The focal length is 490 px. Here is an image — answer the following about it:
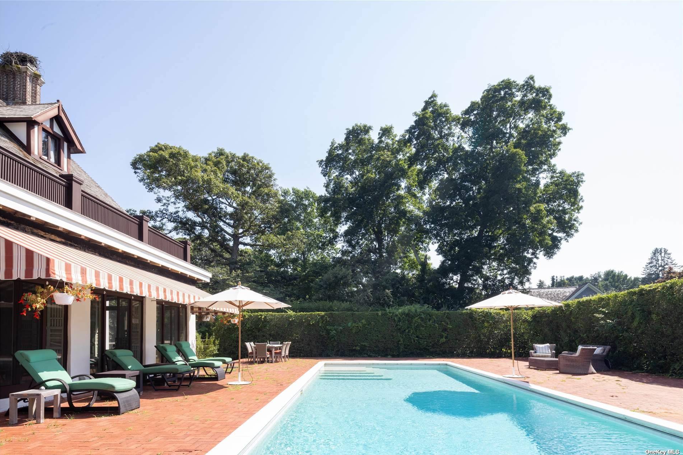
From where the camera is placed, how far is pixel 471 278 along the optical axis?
3419 cm

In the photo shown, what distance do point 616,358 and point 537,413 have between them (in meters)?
9.57

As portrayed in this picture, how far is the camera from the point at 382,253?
3731 cm

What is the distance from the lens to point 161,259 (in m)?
17.5

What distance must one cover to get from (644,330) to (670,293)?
201 cm

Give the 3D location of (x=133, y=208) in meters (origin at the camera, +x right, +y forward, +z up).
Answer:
(-16.71, 39.21, 1.56)

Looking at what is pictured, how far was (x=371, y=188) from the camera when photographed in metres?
36.0

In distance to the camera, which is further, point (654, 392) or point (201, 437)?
point (654, 392)

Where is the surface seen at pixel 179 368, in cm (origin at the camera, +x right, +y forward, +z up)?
(-418, 1257, -363)

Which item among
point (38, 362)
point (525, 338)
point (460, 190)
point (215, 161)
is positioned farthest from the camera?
point (215, 161)

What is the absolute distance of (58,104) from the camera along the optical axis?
15839mm

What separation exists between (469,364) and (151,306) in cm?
1323

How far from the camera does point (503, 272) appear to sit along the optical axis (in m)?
34.7

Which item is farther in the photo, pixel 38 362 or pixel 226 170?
pixel 226 170

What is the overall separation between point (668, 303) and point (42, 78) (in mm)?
24504

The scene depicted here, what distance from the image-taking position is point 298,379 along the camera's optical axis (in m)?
14.8

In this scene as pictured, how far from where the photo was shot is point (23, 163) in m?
10.2

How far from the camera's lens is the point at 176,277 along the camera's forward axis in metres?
20.4

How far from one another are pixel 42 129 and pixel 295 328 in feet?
51.0

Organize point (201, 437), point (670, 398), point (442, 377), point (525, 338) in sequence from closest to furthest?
point (201, 437) < point (670, 398) < point (442, 377) < point (525, 338)

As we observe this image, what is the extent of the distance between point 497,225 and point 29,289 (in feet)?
90.9

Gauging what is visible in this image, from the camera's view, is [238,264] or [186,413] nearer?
[186,413]

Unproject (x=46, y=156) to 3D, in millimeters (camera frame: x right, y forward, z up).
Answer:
(-9623, 15908, 2326)
